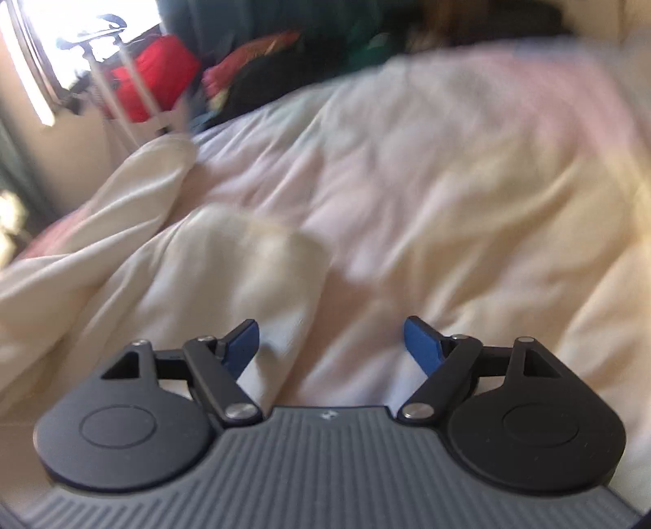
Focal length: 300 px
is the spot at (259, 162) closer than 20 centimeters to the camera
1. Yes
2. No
2. No
